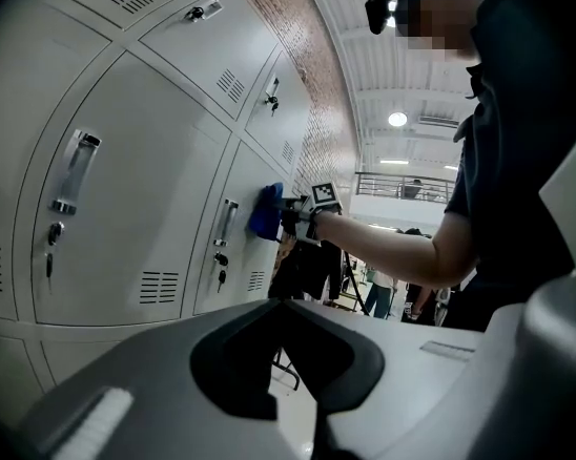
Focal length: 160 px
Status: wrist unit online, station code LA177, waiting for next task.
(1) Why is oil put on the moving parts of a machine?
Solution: Oil reduces friction and wear so the parts move smoothly.
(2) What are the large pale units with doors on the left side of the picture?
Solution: They are metal lockers.
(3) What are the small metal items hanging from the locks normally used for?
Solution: Locking and unlocking the doors
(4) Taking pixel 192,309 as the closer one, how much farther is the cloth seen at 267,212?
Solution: The cloth seen at 267,212 is farther from the camera than pixel 192,309 by 5.6 inches.
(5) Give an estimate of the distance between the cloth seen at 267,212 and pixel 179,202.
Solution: The vector from the cloth seen at 267,212 to pixel 179,202 has a length of 9.2 inches.
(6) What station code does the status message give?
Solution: LA177
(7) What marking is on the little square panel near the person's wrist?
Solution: It has a black and white square marker pattern.
